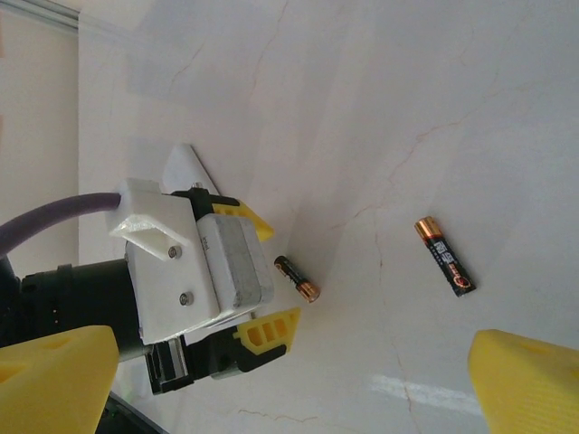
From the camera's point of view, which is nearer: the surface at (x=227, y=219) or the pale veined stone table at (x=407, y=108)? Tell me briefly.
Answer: Going with the surface at (x=227, y=219).
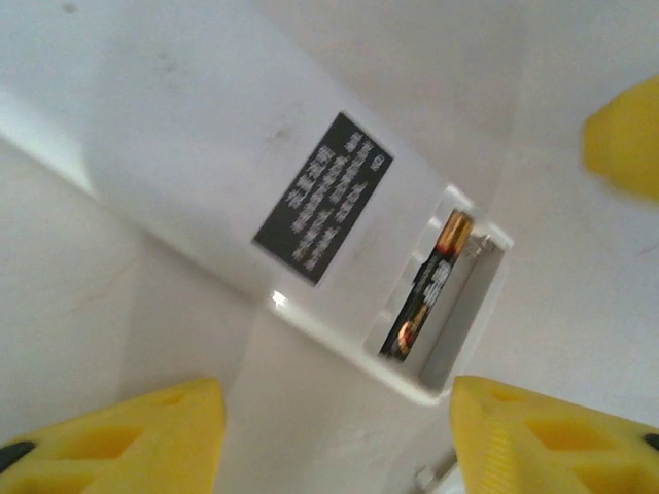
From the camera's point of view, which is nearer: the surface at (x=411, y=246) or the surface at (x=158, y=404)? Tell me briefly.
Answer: Going with the surface at (x=158, y=404).
